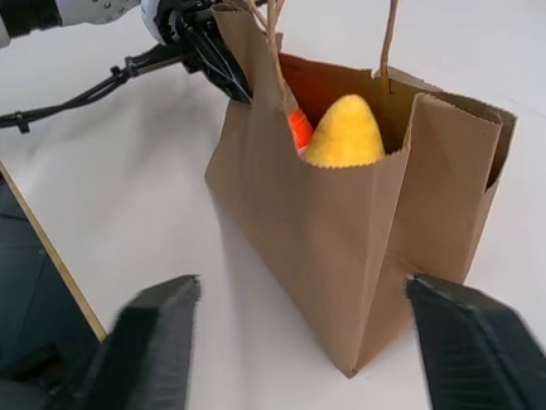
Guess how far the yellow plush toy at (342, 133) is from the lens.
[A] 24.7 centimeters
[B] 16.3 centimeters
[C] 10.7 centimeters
[A]
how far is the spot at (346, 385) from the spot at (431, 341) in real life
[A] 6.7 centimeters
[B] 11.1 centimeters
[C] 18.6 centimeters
[C]
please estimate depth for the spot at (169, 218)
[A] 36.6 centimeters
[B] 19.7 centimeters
[A]
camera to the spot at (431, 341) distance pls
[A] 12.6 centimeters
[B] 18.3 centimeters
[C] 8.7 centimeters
[C]
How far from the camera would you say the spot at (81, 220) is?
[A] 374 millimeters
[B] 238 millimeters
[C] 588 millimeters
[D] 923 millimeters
[A]
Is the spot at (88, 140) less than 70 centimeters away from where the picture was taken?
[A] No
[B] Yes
[B]
